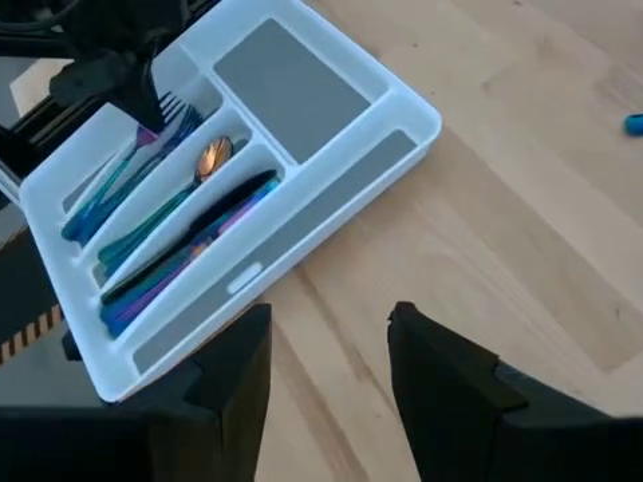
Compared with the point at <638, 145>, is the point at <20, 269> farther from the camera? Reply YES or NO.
YES

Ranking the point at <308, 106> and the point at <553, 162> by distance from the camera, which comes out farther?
the point at <308, 106>

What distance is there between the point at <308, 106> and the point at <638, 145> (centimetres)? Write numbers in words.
twenty-nine centimetres

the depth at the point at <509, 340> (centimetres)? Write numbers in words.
thirty-five centimetres

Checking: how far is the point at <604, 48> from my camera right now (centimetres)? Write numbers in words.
forty centimetres

